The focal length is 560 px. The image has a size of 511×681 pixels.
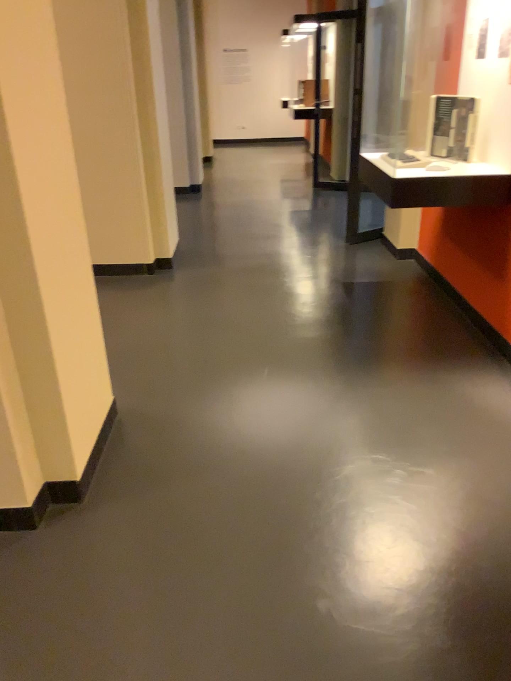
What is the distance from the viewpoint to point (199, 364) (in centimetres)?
295

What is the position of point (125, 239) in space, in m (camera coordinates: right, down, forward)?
(-0.98, -0.71, 4.25)

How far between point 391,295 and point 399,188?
106 cm

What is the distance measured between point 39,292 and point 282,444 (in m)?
1.13

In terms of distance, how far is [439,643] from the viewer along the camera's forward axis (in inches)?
58.0

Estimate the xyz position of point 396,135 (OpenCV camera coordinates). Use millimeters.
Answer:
(1130, -1569, 4469)

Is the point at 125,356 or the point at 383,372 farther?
the point at 125,356

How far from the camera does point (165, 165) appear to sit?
432 centimetres

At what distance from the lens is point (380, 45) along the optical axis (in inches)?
178

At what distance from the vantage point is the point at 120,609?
160 centimetres

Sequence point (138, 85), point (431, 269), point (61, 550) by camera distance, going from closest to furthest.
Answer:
1. point (61, 550)
2. point (138, 85)
3. point (431, 269)

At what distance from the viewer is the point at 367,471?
2123 mm

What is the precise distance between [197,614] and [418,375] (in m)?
1.65

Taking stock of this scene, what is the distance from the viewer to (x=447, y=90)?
3.47 m

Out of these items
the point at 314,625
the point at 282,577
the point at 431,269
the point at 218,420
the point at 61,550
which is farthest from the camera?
the point at 431,269

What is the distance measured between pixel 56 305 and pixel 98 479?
710 millimetres

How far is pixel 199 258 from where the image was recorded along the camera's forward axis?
4660 millimetres

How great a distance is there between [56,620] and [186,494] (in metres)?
0.60

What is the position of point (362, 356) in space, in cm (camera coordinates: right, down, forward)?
(57, 12, 297)

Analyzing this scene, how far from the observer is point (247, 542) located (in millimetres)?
1806

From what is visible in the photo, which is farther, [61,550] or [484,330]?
[484,330]

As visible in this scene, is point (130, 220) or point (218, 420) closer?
point (218, 420)

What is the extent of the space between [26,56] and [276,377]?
1.74 meters
